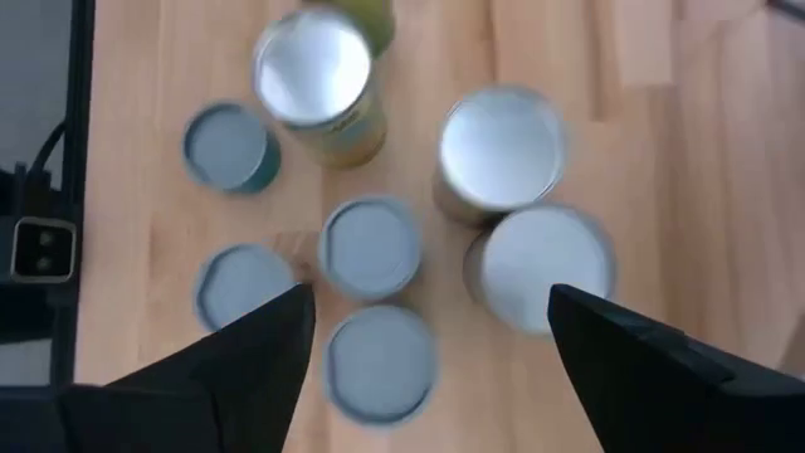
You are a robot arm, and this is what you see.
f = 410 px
In camera coordinates, the smaller blue-grey topped can located at (x=230, y=145) has a depth of 296 mm.
You point straight at the smaller blue-grey topped can located at (x=230, y=145) after moving 135 mm to the left and 9 mm up.
